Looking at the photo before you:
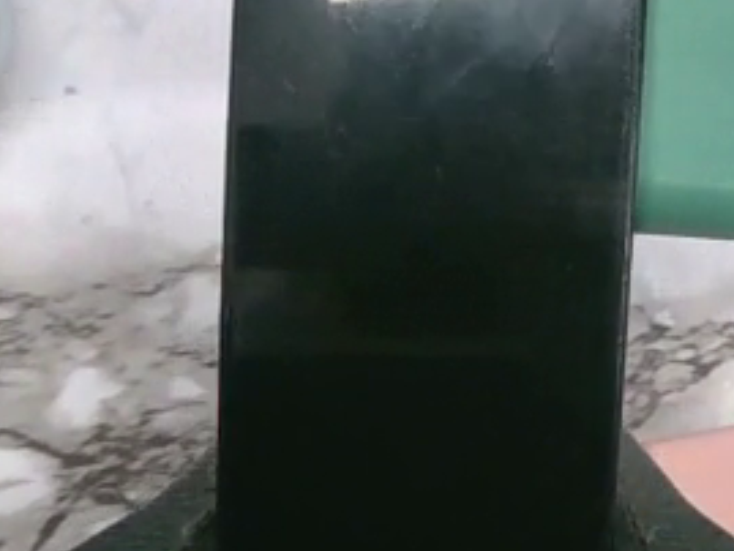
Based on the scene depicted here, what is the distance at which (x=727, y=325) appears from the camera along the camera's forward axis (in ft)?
1.161

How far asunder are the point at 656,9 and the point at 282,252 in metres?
0.040

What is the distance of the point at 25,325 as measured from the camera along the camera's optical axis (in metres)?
0.275

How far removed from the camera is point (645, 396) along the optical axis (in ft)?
1.101

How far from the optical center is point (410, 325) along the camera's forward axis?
0.088m

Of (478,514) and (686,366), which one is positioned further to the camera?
(686,366)

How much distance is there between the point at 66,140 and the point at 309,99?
214 mm

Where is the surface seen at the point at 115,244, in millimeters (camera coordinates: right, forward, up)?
(-58, 287, 7)

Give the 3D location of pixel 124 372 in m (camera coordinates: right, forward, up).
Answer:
(-0.055, 0.280, -0.022)

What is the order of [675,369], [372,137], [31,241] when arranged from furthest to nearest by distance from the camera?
1. [675,369]
2. [31,241]
3. [372,137]

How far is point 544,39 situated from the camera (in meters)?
0.086

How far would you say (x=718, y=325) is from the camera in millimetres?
352

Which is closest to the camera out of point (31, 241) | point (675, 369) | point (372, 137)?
point (372, 137)

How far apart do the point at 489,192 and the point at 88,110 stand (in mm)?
221

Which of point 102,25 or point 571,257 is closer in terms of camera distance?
point 571,257

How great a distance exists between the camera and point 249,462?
90 mm

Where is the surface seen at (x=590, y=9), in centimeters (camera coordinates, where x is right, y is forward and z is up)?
(1.7, 8.6, 2.0)

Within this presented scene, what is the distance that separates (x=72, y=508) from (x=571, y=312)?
0.669 ft

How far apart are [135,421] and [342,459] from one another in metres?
0.197

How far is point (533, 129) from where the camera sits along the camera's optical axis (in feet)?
0.284

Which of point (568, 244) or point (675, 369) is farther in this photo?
point (675, 369)

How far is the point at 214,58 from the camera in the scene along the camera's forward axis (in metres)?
0.307
